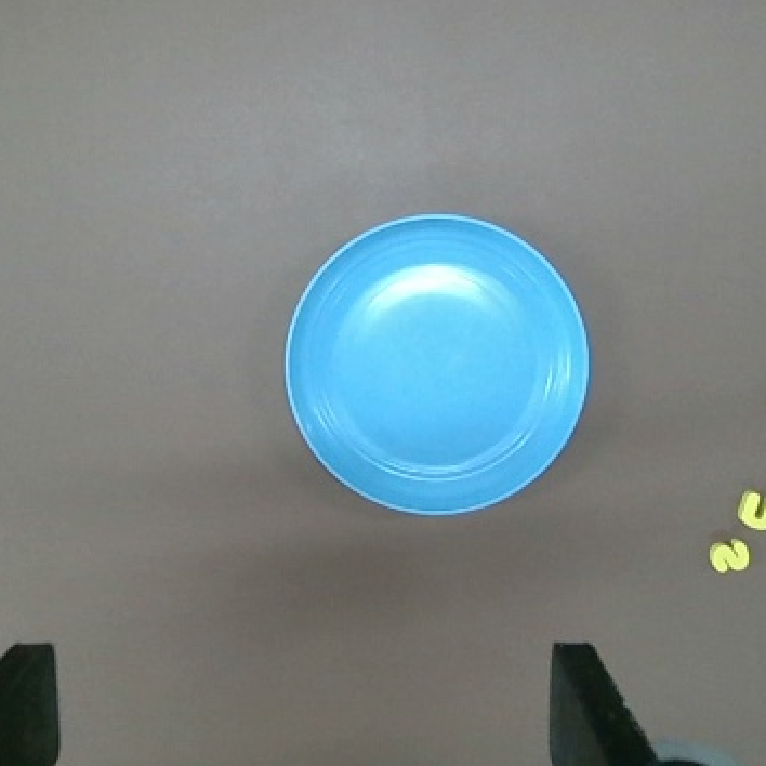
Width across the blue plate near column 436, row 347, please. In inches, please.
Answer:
7.7 in
